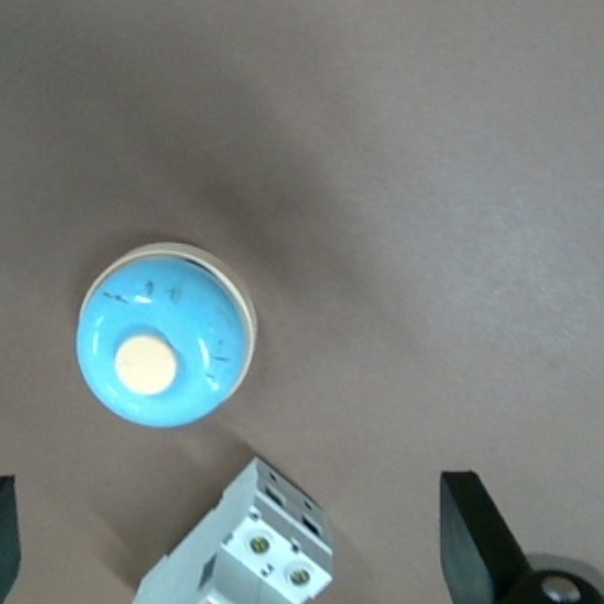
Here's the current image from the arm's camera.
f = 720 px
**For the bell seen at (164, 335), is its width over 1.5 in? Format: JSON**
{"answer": true}

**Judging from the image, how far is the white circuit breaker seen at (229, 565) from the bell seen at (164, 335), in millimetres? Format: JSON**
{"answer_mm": 78}

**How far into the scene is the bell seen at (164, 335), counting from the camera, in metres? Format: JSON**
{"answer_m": 0.232}

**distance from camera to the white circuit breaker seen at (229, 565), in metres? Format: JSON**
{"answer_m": 0.233}

